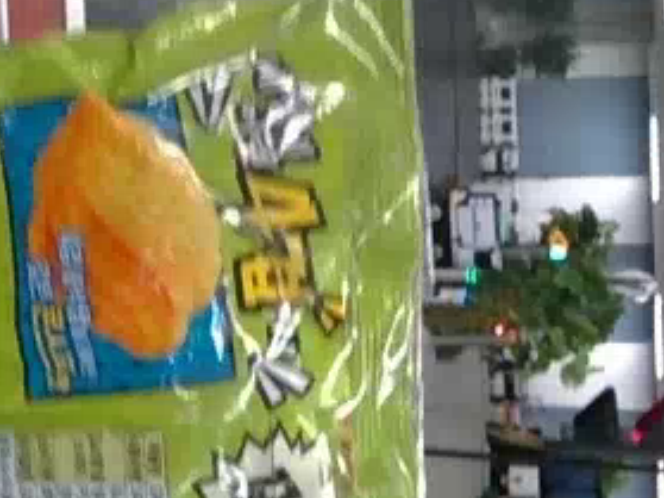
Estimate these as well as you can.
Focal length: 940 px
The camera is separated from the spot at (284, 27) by 22.4 cm.
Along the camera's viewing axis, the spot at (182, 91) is 21.7 cm out.
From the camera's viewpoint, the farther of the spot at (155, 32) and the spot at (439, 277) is the spot at (439, 277).
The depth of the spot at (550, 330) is 707.2 cm.
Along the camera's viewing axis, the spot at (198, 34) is 21.9 cm out.
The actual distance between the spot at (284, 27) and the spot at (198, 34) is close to 2.1 cm.
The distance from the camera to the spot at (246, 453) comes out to 22.9 cm.
